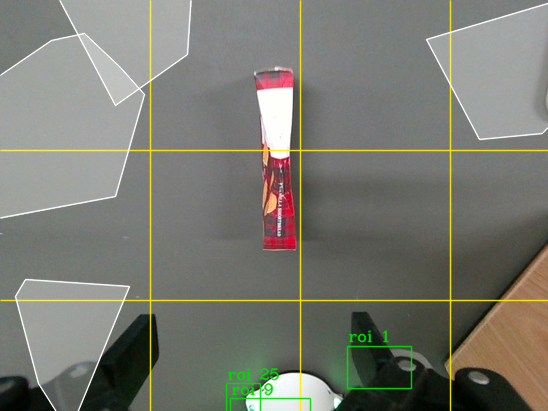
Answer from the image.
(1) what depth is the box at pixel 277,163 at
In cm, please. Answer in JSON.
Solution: {"value_cm": 37.4}
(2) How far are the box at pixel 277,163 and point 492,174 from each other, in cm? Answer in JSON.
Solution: {"value_cm": 32.5}
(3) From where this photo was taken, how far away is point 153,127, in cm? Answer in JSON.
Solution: {"value_cm": 46.1}
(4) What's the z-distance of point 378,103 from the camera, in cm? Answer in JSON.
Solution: {"value_cm": 44.3}
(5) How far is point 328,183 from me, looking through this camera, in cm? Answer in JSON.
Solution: {"value_cm": 48.5}
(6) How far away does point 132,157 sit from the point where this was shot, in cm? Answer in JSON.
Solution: {"value_cm": 47.7}
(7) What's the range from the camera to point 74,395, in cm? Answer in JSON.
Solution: {"value_cm": 9.2}
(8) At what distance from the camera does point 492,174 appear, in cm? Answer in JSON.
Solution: {"value_cm": 47.4}
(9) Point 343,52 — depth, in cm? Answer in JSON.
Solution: {"value_cm": 42.3}
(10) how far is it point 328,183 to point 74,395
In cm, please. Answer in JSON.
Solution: {"value_cm": 42.4}
